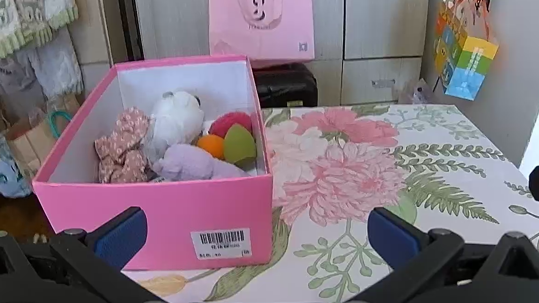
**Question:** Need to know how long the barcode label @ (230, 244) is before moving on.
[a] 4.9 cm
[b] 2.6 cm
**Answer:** a

